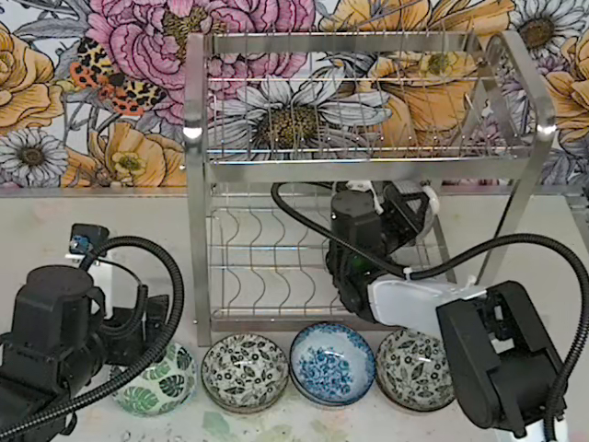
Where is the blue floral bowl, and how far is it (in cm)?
(333, 365), 97.5 cm
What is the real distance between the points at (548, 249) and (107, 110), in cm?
72.4
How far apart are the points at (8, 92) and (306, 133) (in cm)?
48.3
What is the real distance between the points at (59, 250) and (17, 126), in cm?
21.8
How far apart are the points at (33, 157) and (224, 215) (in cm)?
35.1
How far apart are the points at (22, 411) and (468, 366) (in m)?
0.416
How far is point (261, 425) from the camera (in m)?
0.953
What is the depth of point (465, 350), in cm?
67.8
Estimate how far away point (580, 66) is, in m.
1.092
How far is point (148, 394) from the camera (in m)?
0.966
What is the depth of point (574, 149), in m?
1.222
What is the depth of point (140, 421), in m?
0.955
